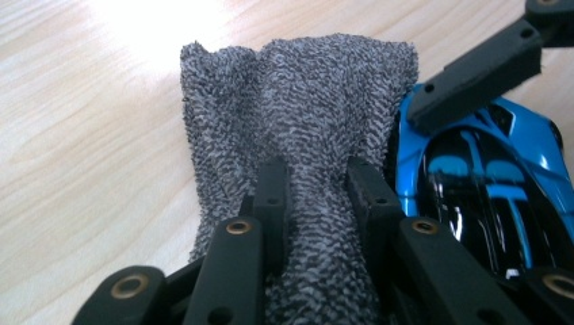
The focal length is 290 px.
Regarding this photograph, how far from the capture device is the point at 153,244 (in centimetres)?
11.1

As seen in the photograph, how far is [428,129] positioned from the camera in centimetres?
10.6

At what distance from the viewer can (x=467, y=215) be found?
0.088 m

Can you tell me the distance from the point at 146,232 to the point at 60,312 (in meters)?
0.036

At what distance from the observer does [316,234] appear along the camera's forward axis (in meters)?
0.073

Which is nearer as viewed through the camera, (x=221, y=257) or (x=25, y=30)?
(x=221, y=257)

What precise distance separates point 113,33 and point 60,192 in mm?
90

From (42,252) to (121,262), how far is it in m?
0.029

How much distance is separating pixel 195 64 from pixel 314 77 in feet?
0.131

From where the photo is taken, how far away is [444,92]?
94 millimetres

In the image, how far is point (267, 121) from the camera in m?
0.090

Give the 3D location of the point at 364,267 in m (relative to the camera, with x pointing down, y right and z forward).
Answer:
(0.026, 0.019, 0.072)

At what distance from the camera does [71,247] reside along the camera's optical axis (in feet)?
0.359

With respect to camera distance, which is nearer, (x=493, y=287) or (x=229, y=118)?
(x=493, y=287)

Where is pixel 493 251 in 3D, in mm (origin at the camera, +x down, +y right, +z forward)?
(25, 58, 82)

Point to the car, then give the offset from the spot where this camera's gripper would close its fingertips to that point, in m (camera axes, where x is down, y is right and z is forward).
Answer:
[488, 183], offset (-0.001, 0.055, -0.019)

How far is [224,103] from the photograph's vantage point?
9.3cm
